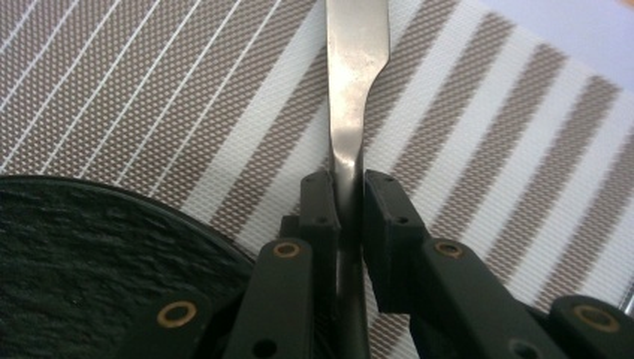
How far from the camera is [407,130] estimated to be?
118 millimetres

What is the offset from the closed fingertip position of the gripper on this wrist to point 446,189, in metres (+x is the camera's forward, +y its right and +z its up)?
(0.005, 0.038, 0.003)

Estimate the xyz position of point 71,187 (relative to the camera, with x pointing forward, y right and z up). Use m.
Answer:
(0.093, -0.070, -0.002)

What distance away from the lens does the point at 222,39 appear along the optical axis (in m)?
0.12

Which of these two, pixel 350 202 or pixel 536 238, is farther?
pixel 536 238

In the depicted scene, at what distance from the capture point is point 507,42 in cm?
12.1

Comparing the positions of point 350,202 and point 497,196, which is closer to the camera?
point 350,202

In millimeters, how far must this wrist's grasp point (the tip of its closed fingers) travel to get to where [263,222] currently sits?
29

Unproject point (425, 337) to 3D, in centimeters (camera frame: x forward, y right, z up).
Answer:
(6.8, 2.3, -3.3)

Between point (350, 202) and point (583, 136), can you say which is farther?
point (583, 136)

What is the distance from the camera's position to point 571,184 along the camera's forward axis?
11.8cm

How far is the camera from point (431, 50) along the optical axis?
0.395ft

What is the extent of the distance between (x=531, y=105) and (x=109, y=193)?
0.14m

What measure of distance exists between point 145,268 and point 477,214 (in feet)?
0.37

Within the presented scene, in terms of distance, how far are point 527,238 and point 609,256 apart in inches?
1.20

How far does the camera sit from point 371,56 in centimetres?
9.3

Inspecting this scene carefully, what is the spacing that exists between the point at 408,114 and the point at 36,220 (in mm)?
124

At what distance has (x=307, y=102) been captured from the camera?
0.12m

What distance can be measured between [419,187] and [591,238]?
6.5 centimetres

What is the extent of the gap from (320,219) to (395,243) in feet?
0.06

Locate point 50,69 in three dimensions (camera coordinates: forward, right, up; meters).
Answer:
(0.119, -0.098, 0.040)

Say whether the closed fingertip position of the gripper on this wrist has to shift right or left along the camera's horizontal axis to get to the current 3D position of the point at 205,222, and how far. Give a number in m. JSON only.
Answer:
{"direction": "left", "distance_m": 0.048}

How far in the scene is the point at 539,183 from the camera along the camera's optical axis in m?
0.12

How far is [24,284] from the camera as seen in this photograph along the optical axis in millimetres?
99

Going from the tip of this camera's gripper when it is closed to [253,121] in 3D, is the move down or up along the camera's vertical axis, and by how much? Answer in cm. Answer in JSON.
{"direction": "up", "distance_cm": 2.7}
